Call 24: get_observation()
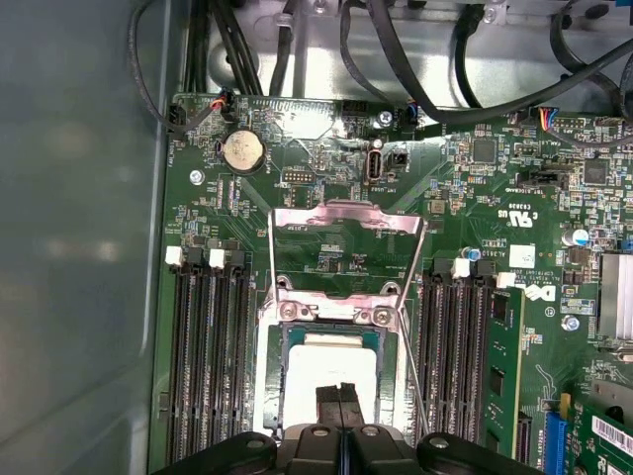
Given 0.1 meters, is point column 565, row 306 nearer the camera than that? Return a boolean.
False

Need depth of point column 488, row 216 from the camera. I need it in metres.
I'd estimate 0.200 meters.

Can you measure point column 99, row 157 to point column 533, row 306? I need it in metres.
approx 0.210 meters

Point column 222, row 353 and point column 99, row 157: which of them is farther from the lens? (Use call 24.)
That's point column 222, row 353.

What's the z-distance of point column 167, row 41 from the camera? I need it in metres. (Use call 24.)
It's 0.197 meters away.

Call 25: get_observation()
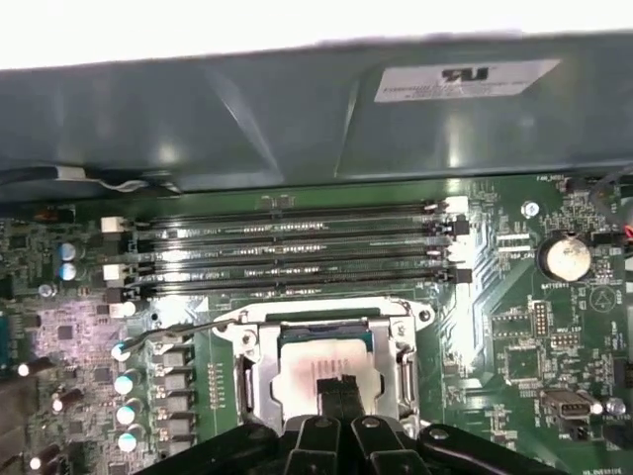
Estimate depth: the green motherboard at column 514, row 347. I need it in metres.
About 0.183 meters from the camera.

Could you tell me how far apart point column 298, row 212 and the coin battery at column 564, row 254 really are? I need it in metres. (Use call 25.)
Looks like 0.122 meters.

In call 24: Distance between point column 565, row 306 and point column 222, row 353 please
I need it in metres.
Roughly 0.176 meters in a straight line.

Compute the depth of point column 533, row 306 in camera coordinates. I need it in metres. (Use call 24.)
Maybe 0.199 meters.

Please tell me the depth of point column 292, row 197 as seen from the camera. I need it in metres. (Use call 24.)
Looks like 0.201 meters.

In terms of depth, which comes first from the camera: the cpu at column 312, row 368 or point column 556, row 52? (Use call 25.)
Point column 556, row 52 is closest.

